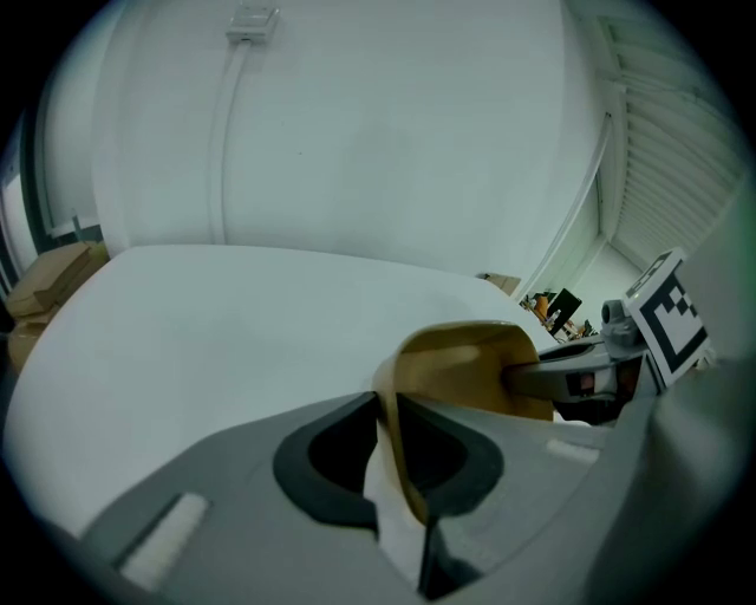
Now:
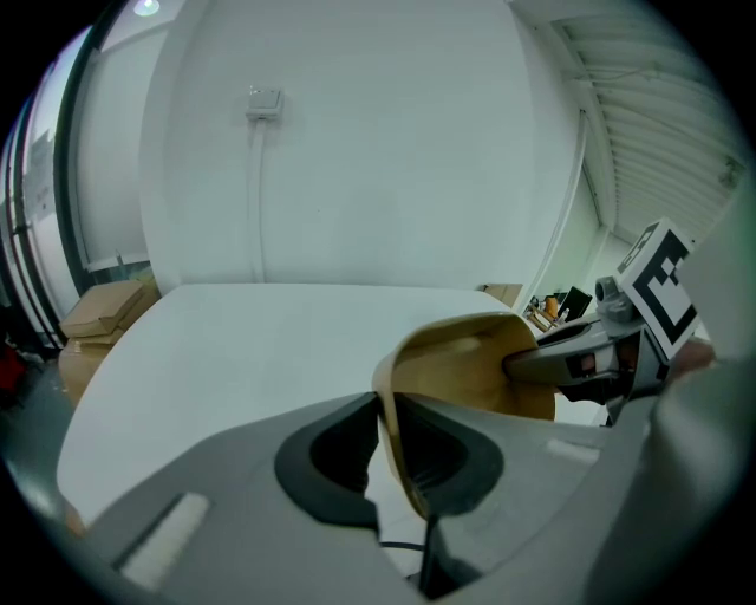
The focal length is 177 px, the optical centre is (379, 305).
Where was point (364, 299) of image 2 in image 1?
[350, 274]
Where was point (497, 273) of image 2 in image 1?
[499, 263]
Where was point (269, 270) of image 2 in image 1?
[232, 229]
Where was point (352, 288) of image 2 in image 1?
[335, 259]
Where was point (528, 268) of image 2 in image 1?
[529, 263]
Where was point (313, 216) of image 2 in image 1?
[293, 162]
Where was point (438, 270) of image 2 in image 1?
[441, 250]
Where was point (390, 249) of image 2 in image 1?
[388, 217]
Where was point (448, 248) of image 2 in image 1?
[455, 226]
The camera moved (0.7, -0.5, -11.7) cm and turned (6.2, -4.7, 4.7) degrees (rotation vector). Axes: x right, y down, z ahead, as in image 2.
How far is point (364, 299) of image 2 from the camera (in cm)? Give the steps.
Match in image 1: (350, 274)
Lens distortion: small
Corrected for the turn = (350, 274) rotated by (-6.2, 4.7, -4.7) degrees = (363, 295)
Parallax in y = 295 - 299 = -4 px, too small to triangulate
Estimated depth ≈ 48.9 cm
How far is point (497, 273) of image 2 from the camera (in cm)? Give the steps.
Match in image 1: (499, 263)
Lens distortion: too large to triangulate
Estimated depth ≈ 93.6 cm
